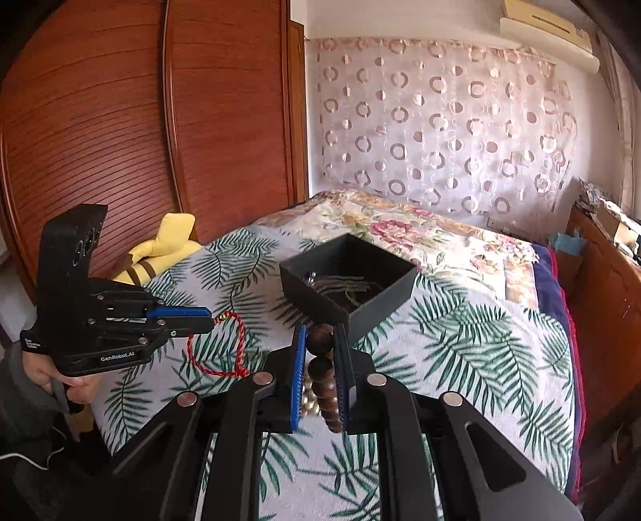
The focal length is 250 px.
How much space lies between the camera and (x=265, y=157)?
1184 millimetres

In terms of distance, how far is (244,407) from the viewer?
0.06 meters

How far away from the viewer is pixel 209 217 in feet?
3.32

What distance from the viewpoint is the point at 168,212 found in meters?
0.85

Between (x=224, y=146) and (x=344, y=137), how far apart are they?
139.7 centimetres

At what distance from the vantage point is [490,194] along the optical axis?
1.56 m

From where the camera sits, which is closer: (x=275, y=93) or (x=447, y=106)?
(x=275, y=93)

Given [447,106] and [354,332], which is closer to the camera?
[354,332]

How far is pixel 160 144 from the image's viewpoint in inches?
27.82

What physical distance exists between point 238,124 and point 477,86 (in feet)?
5.63

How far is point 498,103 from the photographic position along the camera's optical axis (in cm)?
113.8

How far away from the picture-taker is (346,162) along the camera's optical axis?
2.13 meters

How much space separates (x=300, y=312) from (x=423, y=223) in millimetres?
1116

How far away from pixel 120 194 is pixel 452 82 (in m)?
2.16

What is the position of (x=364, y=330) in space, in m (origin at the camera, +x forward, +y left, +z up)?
(0.271, -0.051, -0.068)

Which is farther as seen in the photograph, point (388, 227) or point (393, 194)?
point (393, 194)

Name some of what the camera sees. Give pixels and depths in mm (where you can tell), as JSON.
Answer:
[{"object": "dark wooden bead bracelet", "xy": [321, 341]}, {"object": "yellow plush toy", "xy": [168, 245], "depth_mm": 629}, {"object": "floral quilt", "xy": [401, 229], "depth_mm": 1177}, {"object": "wooden wardrobe", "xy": [120, 120]}]

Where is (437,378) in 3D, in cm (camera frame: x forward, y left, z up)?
(22.3, -12.5, -11.5)
